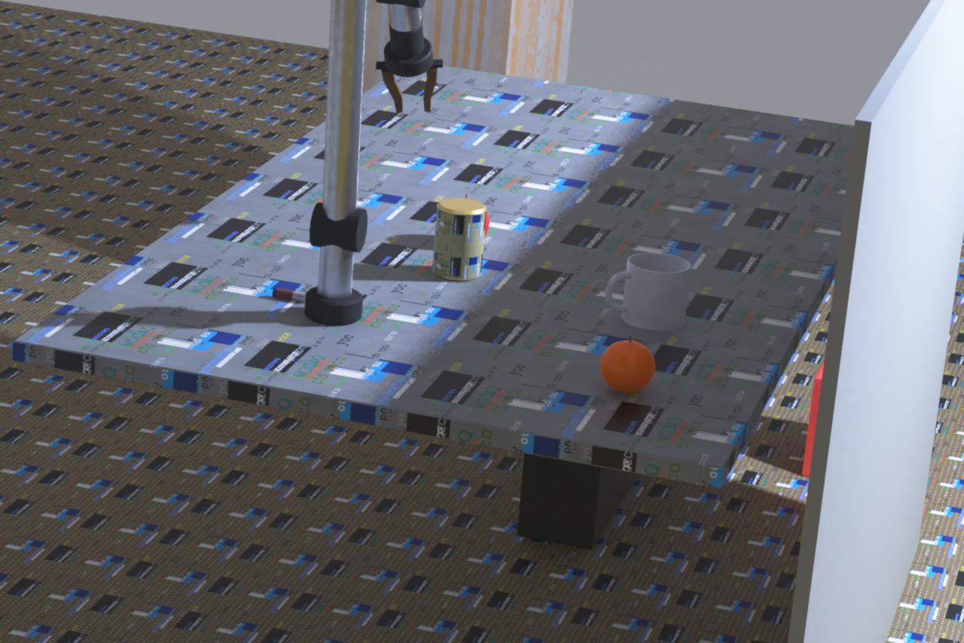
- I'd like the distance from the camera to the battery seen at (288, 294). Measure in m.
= 3.87
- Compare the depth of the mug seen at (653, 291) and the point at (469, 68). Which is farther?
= point at (469, 68)
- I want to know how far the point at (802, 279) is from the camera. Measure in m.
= 4.16
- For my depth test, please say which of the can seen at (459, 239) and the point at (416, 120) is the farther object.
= point at (416, 120)
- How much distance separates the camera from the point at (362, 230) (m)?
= 3.78
